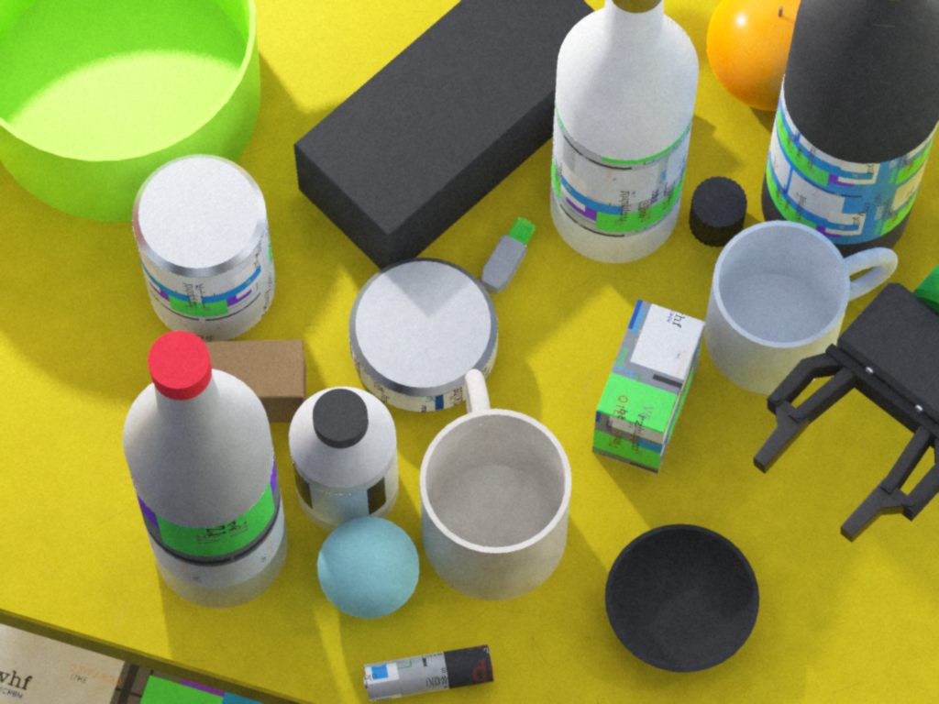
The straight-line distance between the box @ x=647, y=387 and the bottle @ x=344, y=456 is 0.18 m.
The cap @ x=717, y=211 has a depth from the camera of 2.00 m.
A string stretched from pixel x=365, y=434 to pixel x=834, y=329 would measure 0.27 m.
